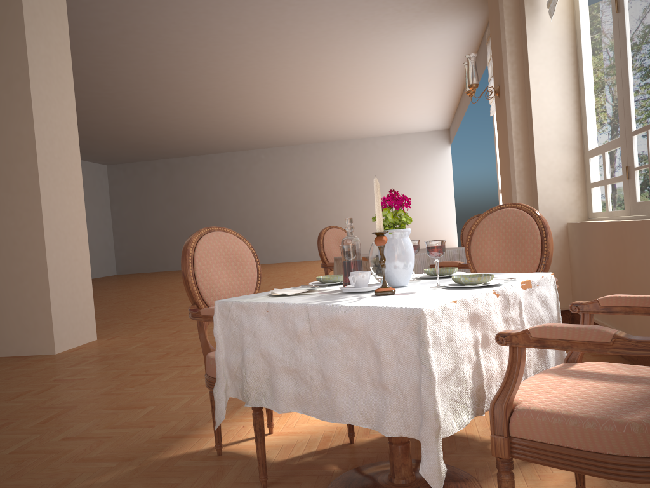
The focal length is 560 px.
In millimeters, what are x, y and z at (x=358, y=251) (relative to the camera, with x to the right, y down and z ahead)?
(104, 1, 1761)

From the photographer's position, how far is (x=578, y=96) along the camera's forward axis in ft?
13.9

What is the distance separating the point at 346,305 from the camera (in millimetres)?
1398

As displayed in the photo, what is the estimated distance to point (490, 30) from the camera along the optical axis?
4.97 metres

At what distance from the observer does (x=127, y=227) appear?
2046 centimetres

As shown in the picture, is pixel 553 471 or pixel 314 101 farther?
pixel 314 101

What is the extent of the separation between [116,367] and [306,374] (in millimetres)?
3097

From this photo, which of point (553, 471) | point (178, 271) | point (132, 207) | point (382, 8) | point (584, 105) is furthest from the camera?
point (132, 207)

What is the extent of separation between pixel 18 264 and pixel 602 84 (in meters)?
4.87

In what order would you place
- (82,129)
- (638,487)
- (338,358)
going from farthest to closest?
(82,129)
(638,487)
(338,358)

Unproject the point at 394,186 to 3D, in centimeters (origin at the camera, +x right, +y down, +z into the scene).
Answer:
(233, -216, 1891)

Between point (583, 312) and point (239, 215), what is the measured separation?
18.6m

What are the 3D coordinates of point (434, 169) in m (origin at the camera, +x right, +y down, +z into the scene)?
(3.63, -2.70, 18.68)

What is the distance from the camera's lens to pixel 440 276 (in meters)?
1.88

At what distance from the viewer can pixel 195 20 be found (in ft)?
25.9

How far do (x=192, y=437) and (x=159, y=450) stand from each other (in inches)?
6.8

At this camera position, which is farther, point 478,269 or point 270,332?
point 478,269

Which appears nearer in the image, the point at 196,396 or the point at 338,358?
the point at 338,358

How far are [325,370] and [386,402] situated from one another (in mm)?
193

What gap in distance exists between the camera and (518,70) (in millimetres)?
4461

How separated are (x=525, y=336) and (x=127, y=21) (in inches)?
314

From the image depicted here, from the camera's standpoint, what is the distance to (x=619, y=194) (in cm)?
360

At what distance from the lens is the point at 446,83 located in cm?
1257
